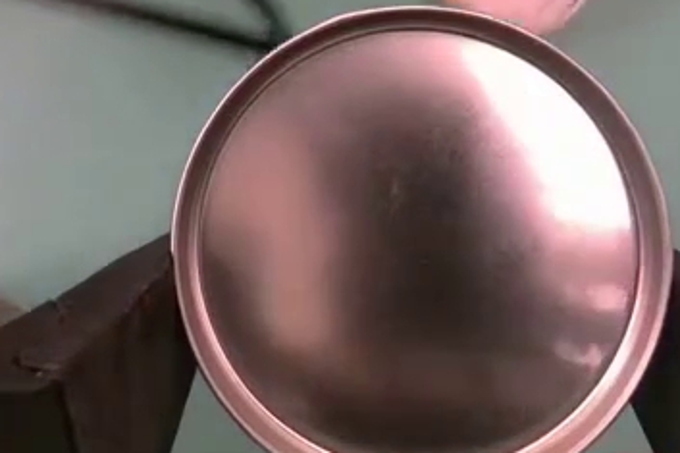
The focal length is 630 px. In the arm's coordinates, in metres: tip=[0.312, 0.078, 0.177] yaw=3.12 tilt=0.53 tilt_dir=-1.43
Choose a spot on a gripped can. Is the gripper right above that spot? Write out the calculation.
Gripped can: at (422, 241)
Going straight down, the gripper lands at: (402, 249)
Error right in the image ≈ 0.003 m
Error up in the image ≈ 0.000 m
Image right, in the arm's axes = (cos(yaw), sin(yaw)) = (cos(3.12), sin(3.12)) = (-1.000, 0.022)
Image up, in the arm's axes = (-sin(yaw), cos(yaw)) = (-0.022, -1.000)
Move = error right × image right + error up × image up = 0.003 × (-1.000, 0.022) + 0.000 × (-0.022, -1.000) = (-0.003, 0.000) m
Target = tip + move = (0.312, 0.078) + (-0.003, 0.000) = (0.309, 0.078) m
Distance to move = √((-0.003)² + 0.000²) = 0.003 m
Lined up (within 0.02 m)? 0.003 < 0.02, so yes
